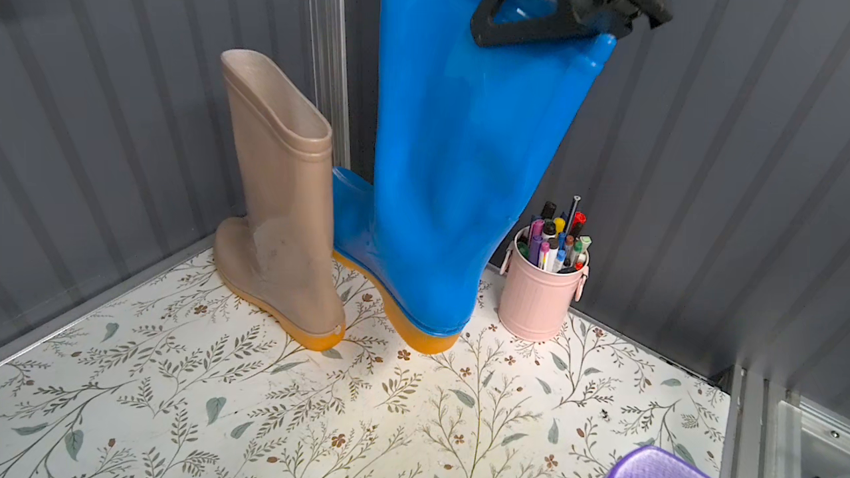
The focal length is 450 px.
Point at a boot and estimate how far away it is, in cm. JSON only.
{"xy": [272, 247], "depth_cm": 46.5}
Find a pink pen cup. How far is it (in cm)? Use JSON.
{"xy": [538, 294], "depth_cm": 55.2}
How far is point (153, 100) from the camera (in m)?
0.526
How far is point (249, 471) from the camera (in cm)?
42.9
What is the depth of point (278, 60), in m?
0.649
